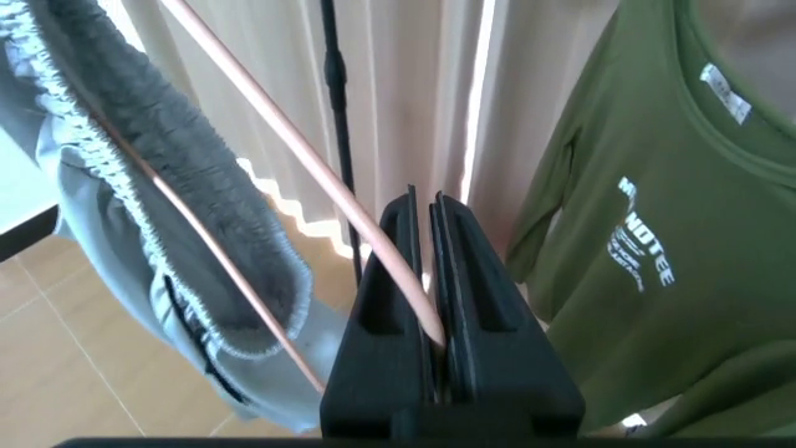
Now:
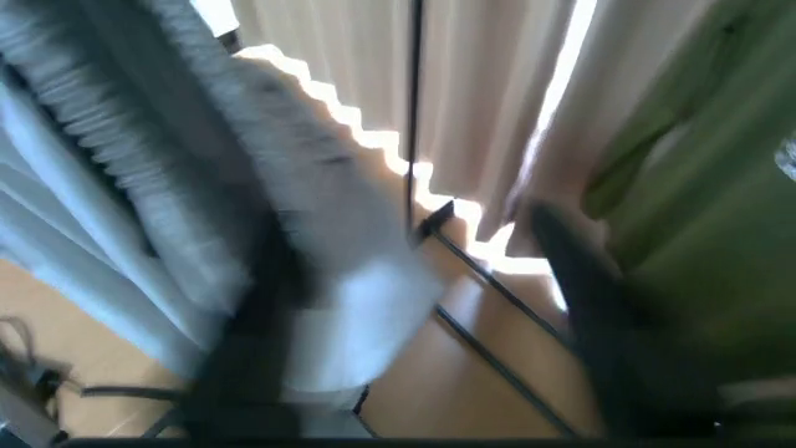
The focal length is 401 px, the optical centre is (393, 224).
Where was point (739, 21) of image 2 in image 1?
[574, 140]
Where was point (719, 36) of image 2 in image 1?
[566, 149]
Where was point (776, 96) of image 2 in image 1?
[603, 198]
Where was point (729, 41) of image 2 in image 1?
[572, 153]
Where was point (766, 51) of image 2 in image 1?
[593, 164]
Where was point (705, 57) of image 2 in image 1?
[562, 162]
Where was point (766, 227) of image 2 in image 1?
[612, 297]
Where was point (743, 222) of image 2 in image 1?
[600, 292]
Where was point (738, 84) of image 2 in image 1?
[583, 184]
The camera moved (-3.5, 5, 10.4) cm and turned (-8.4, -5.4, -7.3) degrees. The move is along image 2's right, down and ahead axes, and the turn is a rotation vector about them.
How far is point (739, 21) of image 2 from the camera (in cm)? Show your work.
Same point in image 1: (574, 140)
Lens distortion: too large to triangulate
Depth ≈ 40.3 cm
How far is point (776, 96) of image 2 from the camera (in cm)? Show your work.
Same point in image 1: (603, 198)
Lens distortion: too large to triangulate
Depth ≈ 35.4 cm
